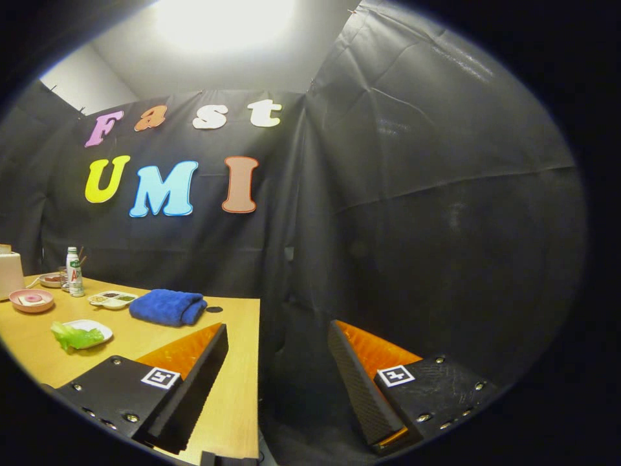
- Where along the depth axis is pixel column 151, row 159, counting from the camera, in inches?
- 22.8 in
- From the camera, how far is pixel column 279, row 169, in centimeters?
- 66.1 cm
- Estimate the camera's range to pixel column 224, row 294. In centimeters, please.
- 60.5 cm
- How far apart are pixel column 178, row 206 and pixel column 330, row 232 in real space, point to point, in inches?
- 19.5 in
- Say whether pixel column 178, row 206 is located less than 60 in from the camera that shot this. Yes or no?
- Yes
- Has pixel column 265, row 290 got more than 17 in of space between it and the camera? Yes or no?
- Yes
